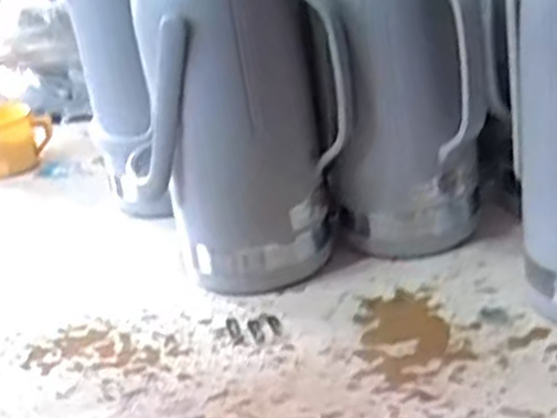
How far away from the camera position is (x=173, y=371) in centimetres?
77.1

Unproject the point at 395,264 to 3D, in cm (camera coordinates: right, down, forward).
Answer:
(12.3, 5.8, 88.8)

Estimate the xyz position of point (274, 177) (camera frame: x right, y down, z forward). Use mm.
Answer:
(-4, -32, 874)

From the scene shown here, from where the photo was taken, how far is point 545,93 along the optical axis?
2.114 ft

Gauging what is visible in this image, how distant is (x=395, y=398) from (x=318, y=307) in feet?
0.596

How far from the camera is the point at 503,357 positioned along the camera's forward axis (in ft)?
2.322

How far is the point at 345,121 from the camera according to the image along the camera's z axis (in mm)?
857

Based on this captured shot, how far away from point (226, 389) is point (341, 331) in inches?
4.97

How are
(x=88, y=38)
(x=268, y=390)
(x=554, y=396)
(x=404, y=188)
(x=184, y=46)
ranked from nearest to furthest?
(x=554, y=396) < (x=268, y=390) < (x=184, y=46) < (x=404, y=188) < (x=88, y=38)

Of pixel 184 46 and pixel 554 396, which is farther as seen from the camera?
pixel 184 46

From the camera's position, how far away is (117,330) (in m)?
0.856

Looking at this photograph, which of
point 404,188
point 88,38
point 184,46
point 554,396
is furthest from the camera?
point 88,38

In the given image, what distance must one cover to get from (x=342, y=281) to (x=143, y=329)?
0.680 feet

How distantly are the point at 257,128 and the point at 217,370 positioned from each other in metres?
0.244

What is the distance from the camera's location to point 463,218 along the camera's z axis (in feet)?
2.935

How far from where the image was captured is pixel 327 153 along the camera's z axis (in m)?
0.876

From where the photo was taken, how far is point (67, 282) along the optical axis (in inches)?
38.03

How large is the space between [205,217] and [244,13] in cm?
21.0

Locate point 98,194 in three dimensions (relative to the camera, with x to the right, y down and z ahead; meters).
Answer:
(-0.250, -0.019, 1.210)

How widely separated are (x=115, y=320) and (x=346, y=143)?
0.972ft

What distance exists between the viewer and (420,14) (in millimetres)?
776

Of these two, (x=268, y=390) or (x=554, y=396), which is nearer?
(x=554, y=396)

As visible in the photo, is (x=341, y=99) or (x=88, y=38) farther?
(x=88, y=38)
